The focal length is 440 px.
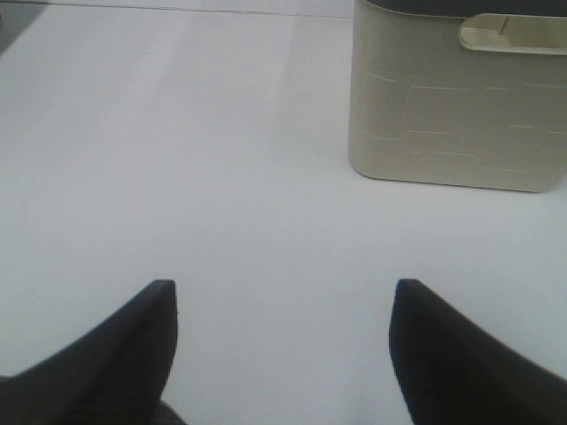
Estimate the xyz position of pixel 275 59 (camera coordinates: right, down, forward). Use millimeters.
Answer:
(-11, -187, 603)

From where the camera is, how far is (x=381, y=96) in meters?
0.372

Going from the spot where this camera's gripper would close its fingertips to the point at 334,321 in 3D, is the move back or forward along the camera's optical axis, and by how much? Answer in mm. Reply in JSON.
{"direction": "forward", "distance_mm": 247}

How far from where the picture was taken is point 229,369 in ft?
1.126

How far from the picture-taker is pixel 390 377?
0.339m

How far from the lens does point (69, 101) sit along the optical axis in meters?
0.544

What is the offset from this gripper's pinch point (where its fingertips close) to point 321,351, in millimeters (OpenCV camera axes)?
(29, 91, 231)

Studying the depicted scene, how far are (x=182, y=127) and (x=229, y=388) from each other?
298 millimetres

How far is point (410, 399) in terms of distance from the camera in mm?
107

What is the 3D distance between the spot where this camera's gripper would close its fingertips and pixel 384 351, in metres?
0.261

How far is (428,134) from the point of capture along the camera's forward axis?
1.311 feet

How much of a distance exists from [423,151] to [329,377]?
22.0cm

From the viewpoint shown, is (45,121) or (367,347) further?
(45,121)

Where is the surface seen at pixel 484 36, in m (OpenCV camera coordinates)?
(0.265, -0.213, 0.592)

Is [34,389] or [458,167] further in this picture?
[458,167]

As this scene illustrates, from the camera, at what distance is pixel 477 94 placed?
356mm

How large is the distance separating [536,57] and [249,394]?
1.062ft

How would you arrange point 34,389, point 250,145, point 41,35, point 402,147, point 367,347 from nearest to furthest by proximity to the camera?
1. point 34,389
2. point 367,347
3. point 402,147
4. point 250,145
5. point 41,35

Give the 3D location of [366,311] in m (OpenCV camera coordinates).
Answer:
(0.069, 0.096, 0.373)

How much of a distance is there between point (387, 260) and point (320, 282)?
0.066m

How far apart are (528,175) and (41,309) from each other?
455 millimetres

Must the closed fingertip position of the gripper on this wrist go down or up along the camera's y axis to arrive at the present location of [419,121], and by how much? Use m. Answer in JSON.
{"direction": "up", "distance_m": 0.097}

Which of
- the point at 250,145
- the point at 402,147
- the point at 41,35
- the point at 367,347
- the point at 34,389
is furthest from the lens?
the point at 41,35

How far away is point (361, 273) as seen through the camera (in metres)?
0.396

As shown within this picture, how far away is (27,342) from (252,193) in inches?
9.08

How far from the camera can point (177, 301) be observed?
0.378m

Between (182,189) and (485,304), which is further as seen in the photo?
(182,189)
